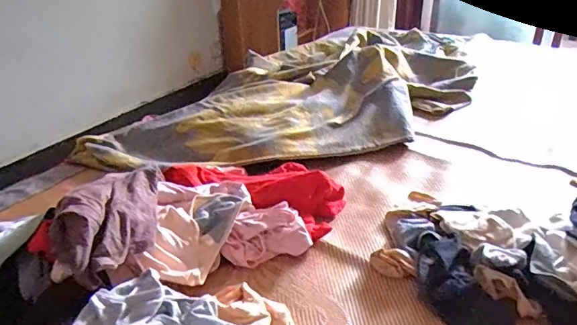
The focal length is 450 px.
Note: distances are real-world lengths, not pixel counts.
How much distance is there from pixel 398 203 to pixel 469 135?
1.171 ft

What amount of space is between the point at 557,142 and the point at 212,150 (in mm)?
813

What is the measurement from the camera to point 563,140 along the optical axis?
1.088m

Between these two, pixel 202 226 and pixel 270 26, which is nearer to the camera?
pixel 202 226

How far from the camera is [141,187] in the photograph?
2.296 feet

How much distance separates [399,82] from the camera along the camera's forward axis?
1.211 m

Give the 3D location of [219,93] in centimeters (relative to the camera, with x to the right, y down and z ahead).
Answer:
(-18.0, -17.8, 117.3)

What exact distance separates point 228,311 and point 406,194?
0.451 m

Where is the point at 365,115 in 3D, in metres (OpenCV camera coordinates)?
(0.188, -0.113, 1.101)

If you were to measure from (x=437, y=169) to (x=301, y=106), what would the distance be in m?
0.364

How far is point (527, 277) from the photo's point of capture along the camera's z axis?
666 mm

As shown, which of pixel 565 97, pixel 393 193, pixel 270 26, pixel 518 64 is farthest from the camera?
pixel 270 26

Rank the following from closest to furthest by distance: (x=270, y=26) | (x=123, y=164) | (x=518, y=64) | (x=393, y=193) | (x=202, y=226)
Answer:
(x=202, y=226) → (x=393, y=193) → (x=123, y=164) → (x=518, y=64) → (x=270, y=26)

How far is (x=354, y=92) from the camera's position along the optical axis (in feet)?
3.865

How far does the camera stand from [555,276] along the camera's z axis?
0.654 meters

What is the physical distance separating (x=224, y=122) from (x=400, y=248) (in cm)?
54.7

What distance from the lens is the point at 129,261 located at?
0.649 meters

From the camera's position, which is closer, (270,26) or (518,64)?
(518,64)

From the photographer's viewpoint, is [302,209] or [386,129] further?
[386,129]

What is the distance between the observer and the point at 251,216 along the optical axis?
76.9 centimetres

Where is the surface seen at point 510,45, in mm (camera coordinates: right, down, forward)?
(855, -452, 1747)

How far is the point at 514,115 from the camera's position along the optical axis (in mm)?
1218

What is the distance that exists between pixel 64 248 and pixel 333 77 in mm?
863
